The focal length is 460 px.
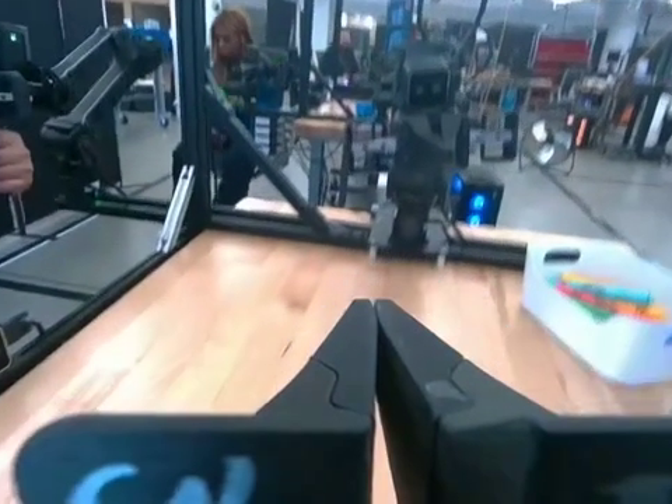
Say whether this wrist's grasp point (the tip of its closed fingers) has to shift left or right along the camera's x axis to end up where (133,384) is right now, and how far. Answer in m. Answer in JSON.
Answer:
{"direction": "left", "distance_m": 0.200}

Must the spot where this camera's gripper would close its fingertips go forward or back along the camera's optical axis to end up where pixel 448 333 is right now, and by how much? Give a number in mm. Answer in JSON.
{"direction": "forward", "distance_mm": 440}

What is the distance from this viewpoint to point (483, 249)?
2.398 ft

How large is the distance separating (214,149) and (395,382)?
0.725 metres

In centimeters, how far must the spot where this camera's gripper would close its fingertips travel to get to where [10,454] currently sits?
37.9

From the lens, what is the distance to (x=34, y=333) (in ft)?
1.507

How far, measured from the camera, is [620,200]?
11.148 feet

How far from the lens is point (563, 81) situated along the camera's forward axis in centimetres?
365.2

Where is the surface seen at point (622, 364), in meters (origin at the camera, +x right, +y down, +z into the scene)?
(0.284, 0.112, 0.458)

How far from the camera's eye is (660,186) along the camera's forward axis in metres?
3.724

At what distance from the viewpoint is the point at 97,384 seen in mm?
423

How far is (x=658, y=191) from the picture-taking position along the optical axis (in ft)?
11.896

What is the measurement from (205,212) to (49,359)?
366 millimetres

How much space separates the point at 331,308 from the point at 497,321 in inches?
8.30

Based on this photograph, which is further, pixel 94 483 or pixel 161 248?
pixel 161 248

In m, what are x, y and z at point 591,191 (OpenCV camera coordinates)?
(1.964, -0.468, 3.557)

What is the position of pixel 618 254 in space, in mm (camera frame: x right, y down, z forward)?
(364, 3, 598)

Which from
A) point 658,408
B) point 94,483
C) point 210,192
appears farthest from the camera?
point 210,192

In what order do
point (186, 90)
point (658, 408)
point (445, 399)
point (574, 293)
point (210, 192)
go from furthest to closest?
point (210, 192) > point (186, 90) > point (574, 293) > point (658, 408) > point (445, 399)

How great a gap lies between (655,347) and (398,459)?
0.472 metres

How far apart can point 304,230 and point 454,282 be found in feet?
0.855

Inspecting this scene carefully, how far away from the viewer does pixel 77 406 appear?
395mm

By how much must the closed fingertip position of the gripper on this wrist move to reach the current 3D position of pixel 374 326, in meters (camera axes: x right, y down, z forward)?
(0.000, -0.004, -0.018)

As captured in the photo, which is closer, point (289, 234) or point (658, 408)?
point (658, 408)

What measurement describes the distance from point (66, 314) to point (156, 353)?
0.133 metres

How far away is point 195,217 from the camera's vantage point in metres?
0.764
